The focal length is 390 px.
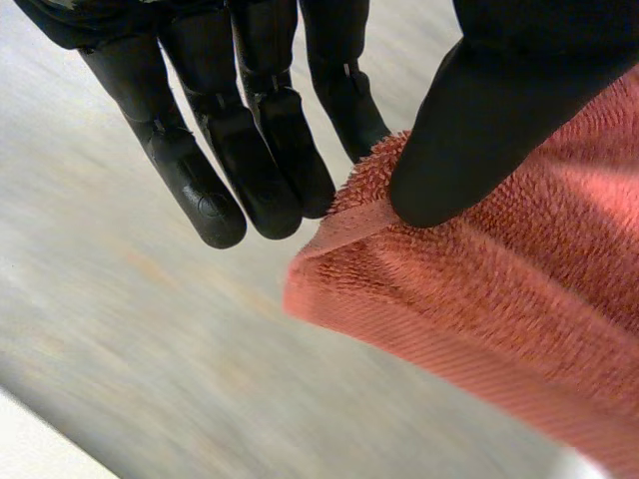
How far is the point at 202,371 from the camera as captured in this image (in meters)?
0.495

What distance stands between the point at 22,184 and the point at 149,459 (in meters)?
0.392

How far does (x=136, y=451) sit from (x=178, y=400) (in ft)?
0.263

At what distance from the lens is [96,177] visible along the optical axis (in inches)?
20.21

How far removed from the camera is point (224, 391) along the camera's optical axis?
49.3 cm

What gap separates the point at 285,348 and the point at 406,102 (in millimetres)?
373

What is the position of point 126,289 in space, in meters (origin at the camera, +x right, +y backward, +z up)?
(-0.250, -0.503, -0.061)

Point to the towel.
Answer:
(479,289)

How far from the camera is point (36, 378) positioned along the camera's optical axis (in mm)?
490

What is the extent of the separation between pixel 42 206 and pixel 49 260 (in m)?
0.073

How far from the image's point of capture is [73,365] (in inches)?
19.41

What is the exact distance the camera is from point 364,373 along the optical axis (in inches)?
19.49

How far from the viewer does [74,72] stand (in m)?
0.529

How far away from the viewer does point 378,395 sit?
49.2 cm

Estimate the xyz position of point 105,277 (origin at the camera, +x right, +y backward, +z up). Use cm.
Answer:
(-27.8, -50.3, -4.5)
